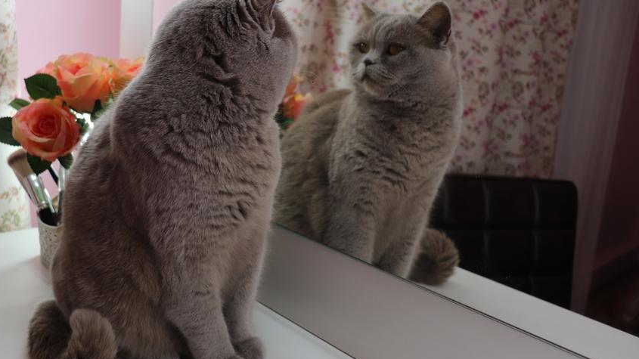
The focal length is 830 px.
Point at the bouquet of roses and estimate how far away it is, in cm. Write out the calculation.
Position in the image: (63, 106)
Endpoints: (14, 145), (143, 57)
Size in the image = sqrt((143 - 14)^2 + (145 - 57)^2) = 156 px
Real size: about 15.0 cm
Depth = focal length * real size / size in the image = 830 * 15.0 / 156 = 79.8 cm
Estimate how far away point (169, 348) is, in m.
0.700
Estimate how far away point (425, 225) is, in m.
0.686
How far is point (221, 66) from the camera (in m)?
0.635
